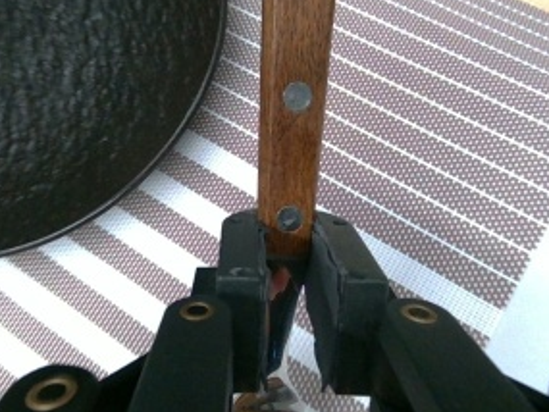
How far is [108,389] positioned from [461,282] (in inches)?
5.65

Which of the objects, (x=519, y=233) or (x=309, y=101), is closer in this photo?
(x=309, y=101)

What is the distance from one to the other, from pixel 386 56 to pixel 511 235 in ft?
0.304

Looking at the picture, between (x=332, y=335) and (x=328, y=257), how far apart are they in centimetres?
1.5

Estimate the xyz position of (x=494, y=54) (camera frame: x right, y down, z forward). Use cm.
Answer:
(9.6, -6.6, 19.3)

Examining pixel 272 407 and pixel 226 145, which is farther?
pixel 226 145

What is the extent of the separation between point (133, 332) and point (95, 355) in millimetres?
18

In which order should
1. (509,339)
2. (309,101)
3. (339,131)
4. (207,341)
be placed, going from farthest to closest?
1. (339,131)
2. (509,339)
3. (309,101)
4. (207,341)

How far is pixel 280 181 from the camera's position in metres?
0.089

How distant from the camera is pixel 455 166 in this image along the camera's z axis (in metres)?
0.178

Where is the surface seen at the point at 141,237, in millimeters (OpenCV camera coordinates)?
(-57, 14, 174)

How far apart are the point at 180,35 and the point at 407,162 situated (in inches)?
4.38

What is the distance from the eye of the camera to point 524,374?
0.513 feet

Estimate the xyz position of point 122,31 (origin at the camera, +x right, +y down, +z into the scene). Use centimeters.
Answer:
(-7.0, -8.0, 18.7)

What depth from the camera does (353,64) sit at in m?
0.193

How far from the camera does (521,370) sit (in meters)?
0.157

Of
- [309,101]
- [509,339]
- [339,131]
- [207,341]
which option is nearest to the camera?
[207,341]

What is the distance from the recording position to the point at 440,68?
7.52 inches

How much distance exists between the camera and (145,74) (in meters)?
0.179

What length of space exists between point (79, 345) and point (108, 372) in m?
0.017

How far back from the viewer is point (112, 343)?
0.163 m

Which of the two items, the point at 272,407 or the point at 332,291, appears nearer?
the point at 332,291

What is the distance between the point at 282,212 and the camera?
0.093 meters
